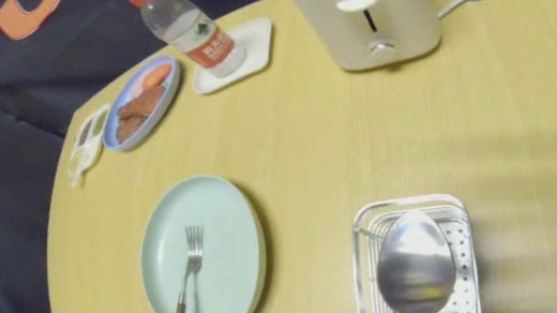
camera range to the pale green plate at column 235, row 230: 0.39 meters
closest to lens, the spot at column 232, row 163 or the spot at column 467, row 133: The spot at column 467, row 133
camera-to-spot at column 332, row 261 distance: 0.32 meters
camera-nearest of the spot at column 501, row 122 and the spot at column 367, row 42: The spot at column 501, row 122
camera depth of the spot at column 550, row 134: 0.26 meters
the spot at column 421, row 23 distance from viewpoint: 0.30 meters
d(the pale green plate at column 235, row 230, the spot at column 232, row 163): 0.10 meters
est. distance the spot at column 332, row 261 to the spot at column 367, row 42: 0.25 meters
